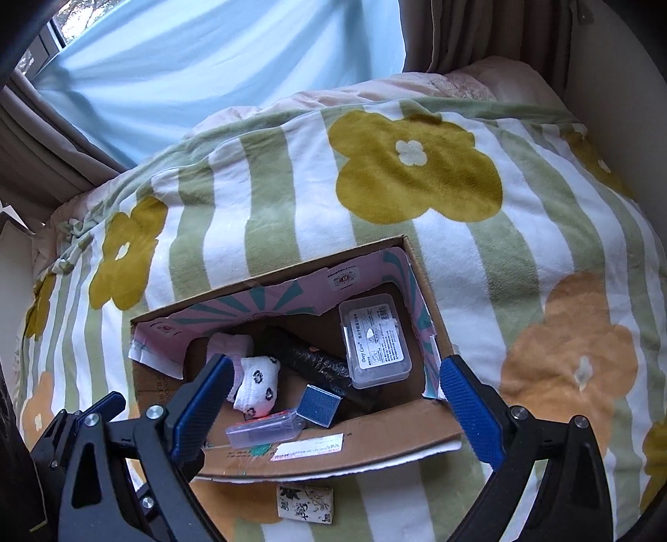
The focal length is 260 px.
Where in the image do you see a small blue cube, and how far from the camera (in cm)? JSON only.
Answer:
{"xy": [321, 404], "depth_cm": 22.7}

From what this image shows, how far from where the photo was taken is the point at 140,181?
1.440 feet

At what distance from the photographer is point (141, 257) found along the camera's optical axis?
0.357 m

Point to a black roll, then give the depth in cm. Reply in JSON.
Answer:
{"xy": [317, 364], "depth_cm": 25.3}

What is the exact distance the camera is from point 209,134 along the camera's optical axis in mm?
421

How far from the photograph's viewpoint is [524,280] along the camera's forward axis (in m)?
0.244

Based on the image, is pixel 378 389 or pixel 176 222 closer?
pixel 378 389

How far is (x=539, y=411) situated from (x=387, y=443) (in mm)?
217

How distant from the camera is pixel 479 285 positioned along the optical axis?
25.8 centimetres

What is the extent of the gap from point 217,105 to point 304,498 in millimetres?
950

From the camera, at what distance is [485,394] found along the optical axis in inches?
3.01

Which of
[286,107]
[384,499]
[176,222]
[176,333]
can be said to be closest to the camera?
[384,499]

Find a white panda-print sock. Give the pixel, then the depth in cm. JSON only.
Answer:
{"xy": [256, 386], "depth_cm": 23.5}

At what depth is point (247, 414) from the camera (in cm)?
23.1

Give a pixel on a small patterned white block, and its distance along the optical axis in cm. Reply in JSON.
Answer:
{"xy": [304, 503], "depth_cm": 19.2}

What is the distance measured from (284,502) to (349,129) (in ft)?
1.730

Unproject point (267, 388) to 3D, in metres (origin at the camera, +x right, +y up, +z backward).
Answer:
(-0.068, -0.119, -0.237)

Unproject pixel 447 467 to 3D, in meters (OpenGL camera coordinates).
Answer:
(0.128, -0.216, -0.204)

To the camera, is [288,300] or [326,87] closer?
[288,300]

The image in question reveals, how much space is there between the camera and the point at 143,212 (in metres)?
0.415

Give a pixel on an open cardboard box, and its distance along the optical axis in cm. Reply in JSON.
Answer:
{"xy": [376, 435], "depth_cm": 18.1}

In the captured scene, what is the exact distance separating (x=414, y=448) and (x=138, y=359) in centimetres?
29.2

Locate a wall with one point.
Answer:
[619,103]
